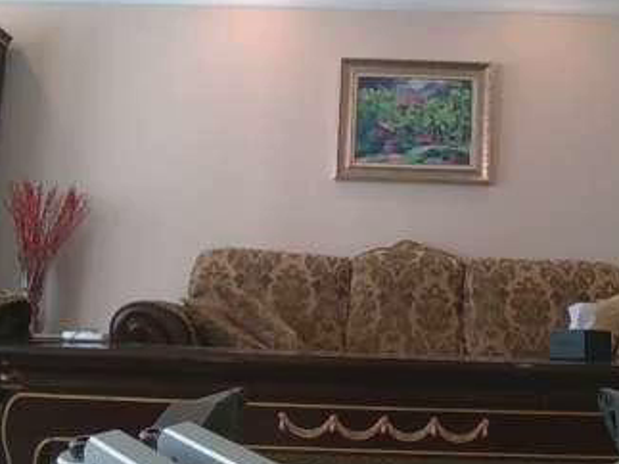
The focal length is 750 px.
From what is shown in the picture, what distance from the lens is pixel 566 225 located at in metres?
3.644

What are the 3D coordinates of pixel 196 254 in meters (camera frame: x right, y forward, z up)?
(-0.556, 3.831, -0.111)

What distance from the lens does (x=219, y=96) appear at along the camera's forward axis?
3.943 m

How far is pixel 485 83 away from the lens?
148.80 inches

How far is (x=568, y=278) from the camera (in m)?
3.307

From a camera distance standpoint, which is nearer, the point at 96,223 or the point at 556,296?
the point at 556,296

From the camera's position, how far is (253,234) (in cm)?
381.3

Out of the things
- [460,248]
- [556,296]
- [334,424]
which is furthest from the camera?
[460,248]

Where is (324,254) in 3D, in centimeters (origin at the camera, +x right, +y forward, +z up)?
(8.4, 376.0, -11.1)

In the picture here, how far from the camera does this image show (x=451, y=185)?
147.36 inches

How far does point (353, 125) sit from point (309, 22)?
61.6cm

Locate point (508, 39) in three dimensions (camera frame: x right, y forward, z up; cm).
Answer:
(104.2, 382.3, 100.7)

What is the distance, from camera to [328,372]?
5.229 feet

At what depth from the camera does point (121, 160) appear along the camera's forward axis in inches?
155.40

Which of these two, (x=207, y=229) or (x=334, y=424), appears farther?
(x=207, y=229)

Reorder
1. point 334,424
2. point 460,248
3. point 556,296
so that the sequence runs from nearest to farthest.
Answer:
point 334,424
point 556,296
point 460,248

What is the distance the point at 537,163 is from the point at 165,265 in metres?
1.940

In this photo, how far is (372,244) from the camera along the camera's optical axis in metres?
3.740

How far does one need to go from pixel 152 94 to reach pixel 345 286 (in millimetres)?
1469

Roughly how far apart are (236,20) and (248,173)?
83.3 centimetres

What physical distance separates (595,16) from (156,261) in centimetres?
259.5

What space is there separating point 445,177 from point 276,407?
7.719 ft
